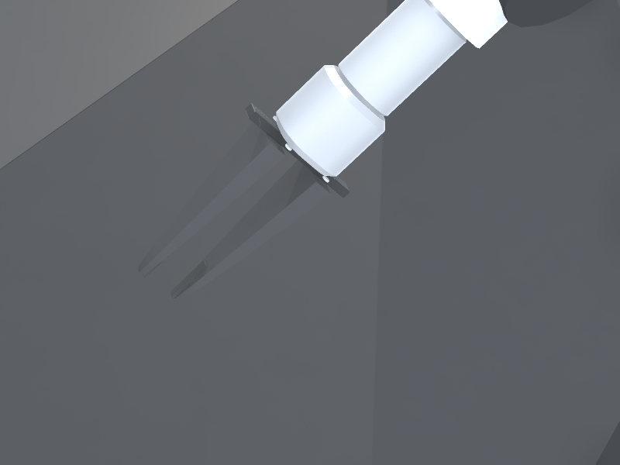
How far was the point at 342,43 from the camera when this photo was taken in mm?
1401

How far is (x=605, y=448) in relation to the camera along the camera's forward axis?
119.2 cm

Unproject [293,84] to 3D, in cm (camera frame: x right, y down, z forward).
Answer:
(-1.5, -13.2, 138.4)

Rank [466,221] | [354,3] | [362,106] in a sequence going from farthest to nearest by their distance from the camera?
[354,3] > [466,221] > [362,106]

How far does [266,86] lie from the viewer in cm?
138.4

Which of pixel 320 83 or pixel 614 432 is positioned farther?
pixel 614 432

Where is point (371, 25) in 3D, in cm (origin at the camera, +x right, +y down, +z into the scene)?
(5.6, -18.7, 140.7)

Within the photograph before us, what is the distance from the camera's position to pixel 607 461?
3.869 ft

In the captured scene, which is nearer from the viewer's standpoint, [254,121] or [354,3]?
[254,121]

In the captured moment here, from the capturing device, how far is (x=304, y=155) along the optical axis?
0.93 meters

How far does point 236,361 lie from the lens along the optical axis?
1279 millimetres

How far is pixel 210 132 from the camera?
1366mm

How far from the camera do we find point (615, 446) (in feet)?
3.76

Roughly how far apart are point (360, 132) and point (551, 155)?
455 millimetres

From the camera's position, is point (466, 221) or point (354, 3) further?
point (354, 3)

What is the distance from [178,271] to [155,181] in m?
0.09

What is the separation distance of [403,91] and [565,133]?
461 mm

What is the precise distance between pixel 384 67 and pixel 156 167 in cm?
46.9

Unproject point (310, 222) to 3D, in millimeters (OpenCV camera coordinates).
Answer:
(0, -9, 1329)

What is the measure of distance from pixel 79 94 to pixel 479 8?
4.078 ft

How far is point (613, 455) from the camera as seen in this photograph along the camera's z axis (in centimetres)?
115.6

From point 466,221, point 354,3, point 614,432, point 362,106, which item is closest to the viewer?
point 362,106

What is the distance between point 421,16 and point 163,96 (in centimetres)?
50.8
